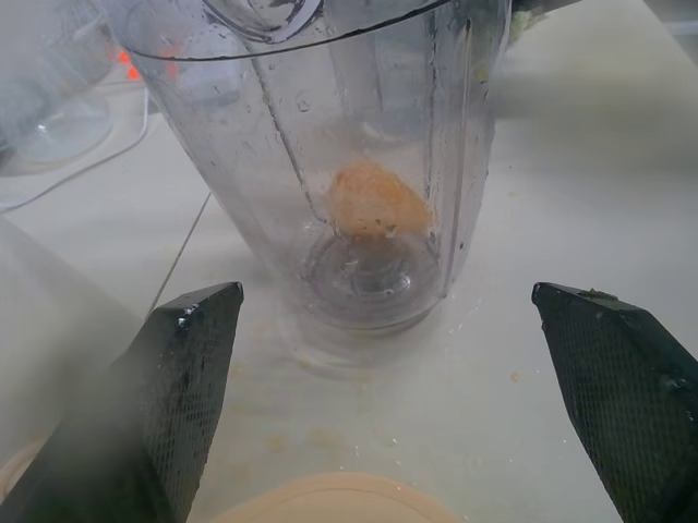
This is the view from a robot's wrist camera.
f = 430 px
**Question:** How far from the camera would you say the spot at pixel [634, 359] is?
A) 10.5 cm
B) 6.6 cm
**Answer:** B) 6.6 cm

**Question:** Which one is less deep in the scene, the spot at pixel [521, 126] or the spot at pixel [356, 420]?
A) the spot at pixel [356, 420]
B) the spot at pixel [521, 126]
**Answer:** A) the spot at pixel [356, 420]

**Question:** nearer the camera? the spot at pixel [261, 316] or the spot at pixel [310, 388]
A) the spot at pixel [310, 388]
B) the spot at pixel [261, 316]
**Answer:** A) the spot at pixel [310, 388]

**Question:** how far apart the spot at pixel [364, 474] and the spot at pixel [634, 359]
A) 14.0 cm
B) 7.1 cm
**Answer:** A) 14.0 cm

